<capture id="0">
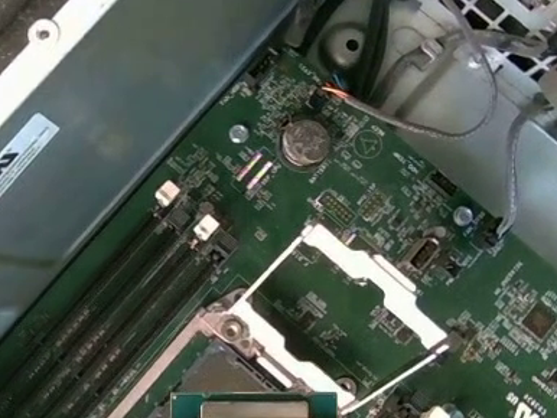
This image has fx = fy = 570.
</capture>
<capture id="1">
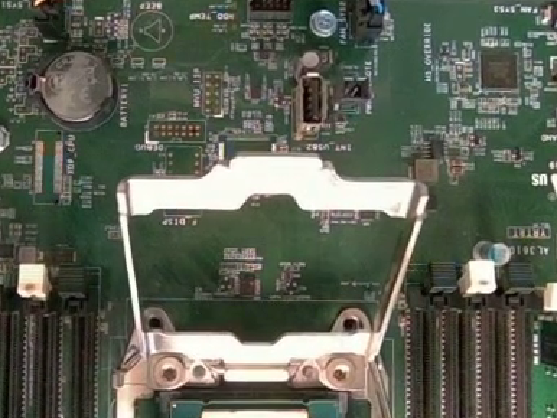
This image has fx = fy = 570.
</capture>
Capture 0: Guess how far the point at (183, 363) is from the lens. Around 22.8cm.
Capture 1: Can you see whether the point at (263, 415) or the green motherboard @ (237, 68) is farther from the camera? The green motherboard @ (237, 68).
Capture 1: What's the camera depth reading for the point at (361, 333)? Around 15.2cm.
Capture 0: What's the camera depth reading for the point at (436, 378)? Around 23.9cm.
